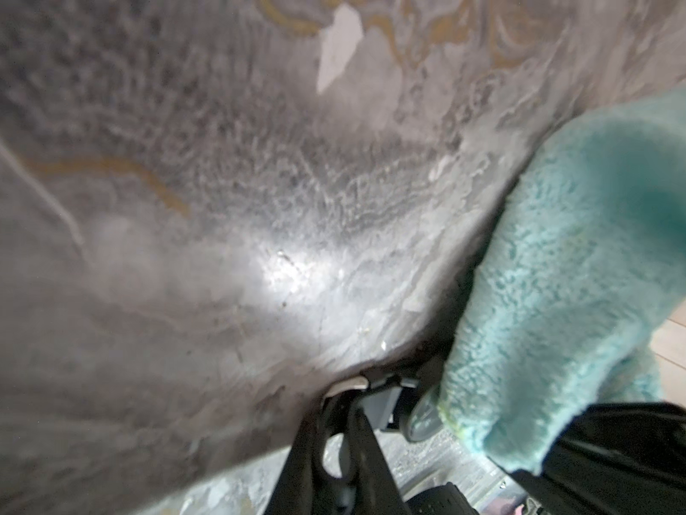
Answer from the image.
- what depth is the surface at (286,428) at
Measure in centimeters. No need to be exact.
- 9 cm
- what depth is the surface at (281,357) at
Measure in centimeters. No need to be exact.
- 7 cm
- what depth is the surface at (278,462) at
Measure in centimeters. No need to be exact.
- 9 cm
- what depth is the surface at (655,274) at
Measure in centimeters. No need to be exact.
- 8 cm
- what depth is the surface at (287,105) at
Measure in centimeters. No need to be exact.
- 5 cm
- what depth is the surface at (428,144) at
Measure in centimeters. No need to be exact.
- 7 cm
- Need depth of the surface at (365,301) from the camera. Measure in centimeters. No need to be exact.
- 8 cm
